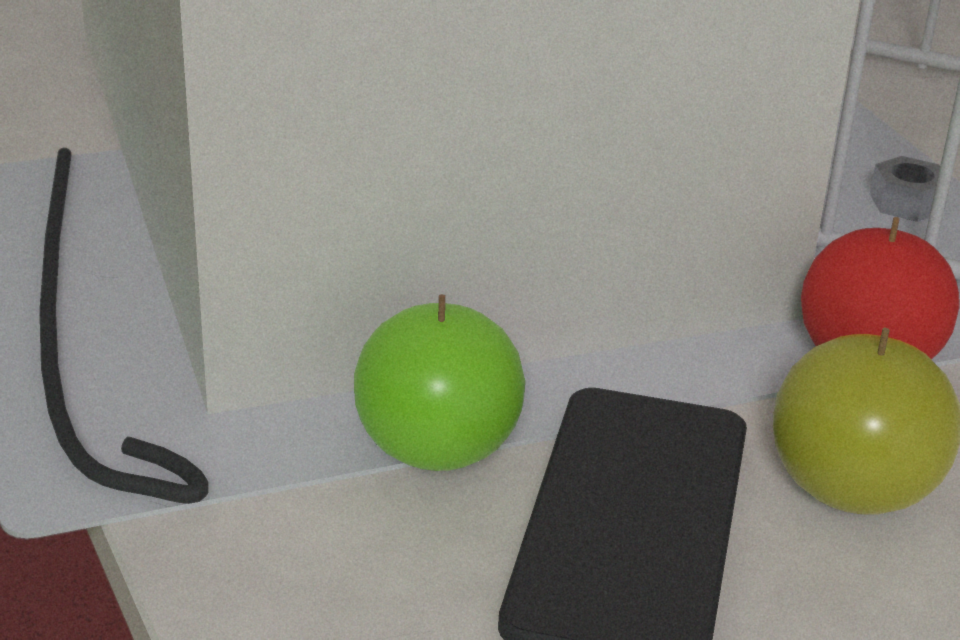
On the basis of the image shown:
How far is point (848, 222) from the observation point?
0.768 metres

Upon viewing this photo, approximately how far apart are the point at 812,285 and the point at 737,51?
4.00 inches

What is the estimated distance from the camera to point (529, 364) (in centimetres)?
65.6

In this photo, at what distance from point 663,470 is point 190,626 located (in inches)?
7.08

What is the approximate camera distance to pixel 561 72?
1.931ft

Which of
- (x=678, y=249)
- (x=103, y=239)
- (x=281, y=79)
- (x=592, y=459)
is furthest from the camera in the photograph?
(x=103, y=239)

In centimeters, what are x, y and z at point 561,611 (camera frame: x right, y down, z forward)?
(2.7, 9.5, 52.2)

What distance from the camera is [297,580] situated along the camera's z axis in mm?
545

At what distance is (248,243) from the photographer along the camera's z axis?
23.00 inches

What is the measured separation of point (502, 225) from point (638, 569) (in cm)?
15.0

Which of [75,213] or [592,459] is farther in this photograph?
[75,213]

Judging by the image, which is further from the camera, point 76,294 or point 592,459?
point 76,294

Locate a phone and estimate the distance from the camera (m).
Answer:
[628,523], 0.560 m

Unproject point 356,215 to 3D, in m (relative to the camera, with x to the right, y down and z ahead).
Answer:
(-0.046, -0.039, 0.593)

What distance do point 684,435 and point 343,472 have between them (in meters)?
0.129

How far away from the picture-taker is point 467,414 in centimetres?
56.2

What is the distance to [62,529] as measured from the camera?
1.837 ft

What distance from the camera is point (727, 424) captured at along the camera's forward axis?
612 millimetres
